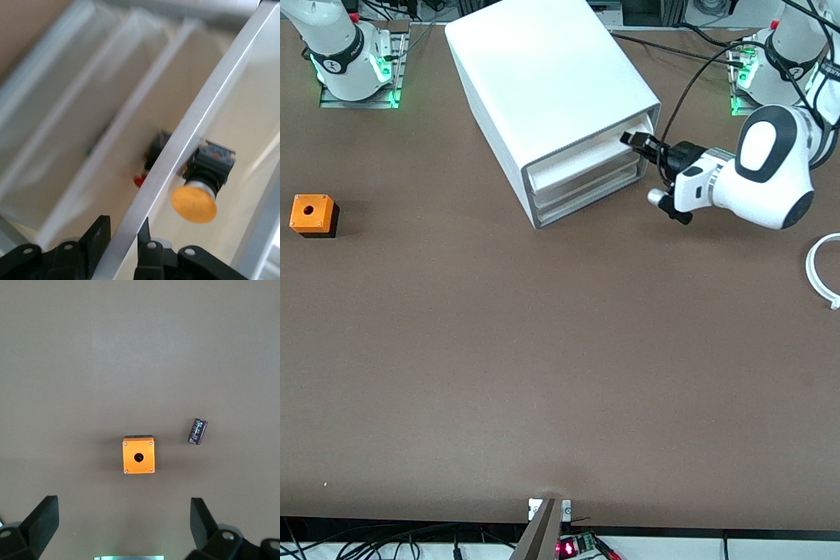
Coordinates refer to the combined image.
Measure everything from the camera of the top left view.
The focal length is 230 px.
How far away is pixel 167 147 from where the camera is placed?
0.484 feet

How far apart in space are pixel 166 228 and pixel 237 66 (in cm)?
16.7

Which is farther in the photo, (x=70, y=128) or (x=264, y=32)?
(x=70, y=128)

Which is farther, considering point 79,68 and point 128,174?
point 79,68

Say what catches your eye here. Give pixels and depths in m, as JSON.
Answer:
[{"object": "button", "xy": [195, 200], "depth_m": 0.181}, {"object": "wall", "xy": [205, 116], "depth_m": 0.153}]

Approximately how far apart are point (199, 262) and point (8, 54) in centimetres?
26.5

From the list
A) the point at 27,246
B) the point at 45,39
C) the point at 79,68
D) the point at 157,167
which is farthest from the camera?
the point at 79,68

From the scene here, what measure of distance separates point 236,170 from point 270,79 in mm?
161

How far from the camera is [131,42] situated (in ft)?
0.890

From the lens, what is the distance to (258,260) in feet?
0.455

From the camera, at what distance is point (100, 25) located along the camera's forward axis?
29.7cm

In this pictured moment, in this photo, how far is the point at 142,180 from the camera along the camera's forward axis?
291 mm

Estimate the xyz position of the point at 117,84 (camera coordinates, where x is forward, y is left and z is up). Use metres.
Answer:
(0.288, 0.029, 0.070)

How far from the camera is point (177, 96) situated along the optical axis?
0.279m

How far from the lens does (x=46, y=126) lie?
0.768 feet

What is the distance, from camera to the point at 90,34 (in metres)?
0.290

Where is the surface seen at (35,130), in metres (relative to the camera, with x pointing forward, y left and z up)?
(0.276, 0.128, 0.012)

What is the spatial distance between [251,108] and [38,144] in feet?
0.789
